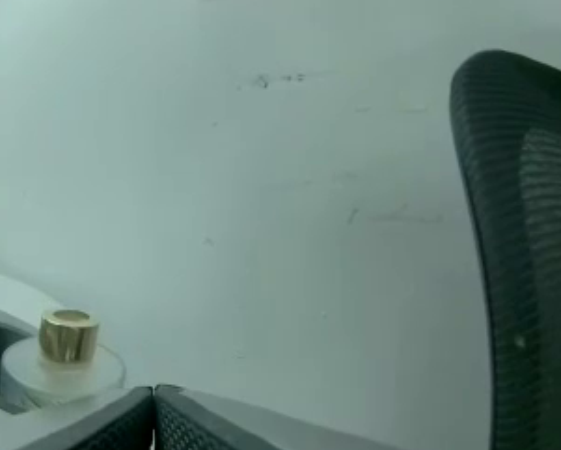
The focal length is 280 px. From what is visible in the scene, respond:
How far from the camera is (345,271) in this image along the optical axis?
0.280 meters

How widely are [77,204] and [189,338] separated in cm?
28.9

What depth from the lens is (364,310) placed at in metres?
0.276

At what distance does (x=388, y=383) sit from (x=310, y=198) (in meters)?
0.193

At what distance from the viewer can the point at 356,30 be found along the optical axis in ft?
0.860

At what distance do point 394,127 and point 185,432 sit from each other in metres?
0.274

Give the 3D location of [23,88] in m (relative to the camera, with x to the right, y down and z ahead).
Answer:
(-0.527, -0.321, 0.405)

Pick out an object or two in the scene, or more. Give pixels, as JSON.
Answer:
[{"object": "bottle", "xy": [58, 346]}]

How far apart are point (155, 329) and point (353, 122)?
33.2cm

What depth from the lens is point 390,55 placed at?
0.257 metres

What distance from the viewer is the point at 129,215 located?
0.347 meters

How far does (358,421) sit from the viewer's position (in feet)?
0.904

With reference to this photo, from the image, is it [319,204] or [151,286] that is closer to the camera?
[319,204]

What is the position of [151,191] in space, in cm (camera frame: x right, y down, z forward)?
(-16.1, -4.5, 33.4)

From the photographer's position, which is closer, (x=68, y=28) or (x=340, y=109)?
(x=340, y=109)

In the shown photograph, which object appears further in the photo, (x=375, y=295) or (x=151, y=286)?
(x=151, y=286)

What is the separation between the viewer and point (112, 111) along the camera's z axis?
1.129 feet

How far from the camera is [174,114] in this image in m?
0.318
